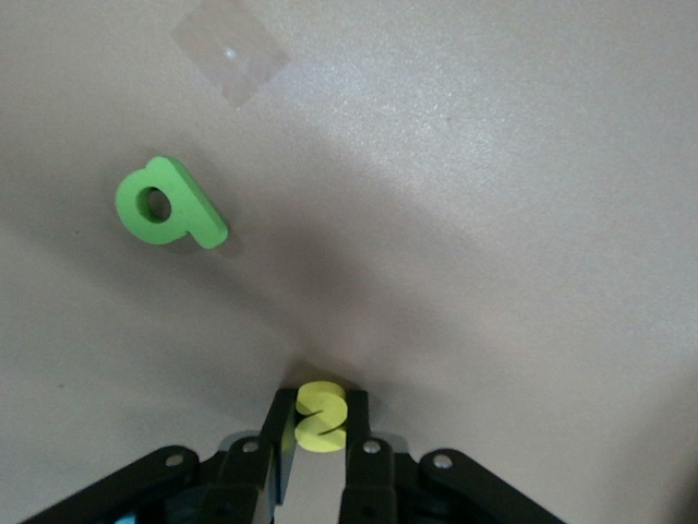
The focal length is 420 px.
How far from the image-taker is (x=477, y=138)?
0.139m

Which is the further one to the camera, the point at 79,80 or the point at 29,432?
the point at 29,432

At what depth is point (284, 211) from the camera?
0.467 ft

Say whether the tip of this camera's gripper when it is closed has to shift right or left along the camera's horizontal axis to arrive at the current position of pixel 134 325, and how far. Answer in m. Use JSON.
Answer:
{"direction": "left", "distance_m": 0.067}

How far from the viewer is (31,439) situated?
15.8 centimetres

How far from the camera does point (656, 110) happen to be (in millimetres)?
139

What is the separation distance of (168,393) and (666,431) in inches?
7.65

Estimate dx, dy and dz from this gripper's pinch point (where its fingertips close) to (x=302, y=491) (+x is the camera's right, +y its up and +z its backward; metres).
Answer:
(-0.009, -0.031, -0.003)

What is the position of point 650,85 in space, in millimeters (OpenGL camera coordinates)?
(98, 58, -137)

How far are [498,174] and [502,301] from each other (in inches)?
1.78

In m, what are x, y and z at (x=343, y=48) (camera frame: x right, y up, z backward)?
(-0.003, 0.067, -0.132)

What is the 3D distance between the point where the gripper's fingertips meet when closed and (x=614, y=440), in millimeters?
116

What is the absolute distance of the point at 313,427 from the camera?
0.148 metres

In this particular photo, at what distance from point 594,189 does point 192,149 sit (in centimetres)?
13.6

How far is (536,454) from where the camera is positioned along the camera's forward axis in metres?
0.166

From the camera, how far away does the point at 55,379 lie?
0.153 metres

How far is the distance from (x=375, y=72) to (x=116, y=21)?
81 mm

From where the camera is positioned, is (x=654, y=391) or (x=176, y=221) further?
(x=654, y=391)

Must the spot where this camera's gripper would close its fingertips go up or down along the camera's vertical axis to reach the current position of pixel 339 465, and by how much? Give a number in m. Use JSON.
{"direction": "down", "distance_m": 0.019}

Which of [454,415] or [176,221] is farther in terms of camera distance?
[454,415]

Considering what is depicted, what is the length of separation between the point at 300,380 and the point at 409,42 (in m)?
0.121

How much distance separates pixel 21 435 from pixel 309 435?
0.361 feet

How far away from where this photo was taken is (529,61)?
134 mm

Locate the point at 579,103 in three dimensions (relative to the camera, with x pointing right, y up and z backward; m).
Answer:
(0.075, 0.053, -0.138)

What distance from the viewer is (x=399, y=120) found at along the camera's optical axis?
13.7 centimetres
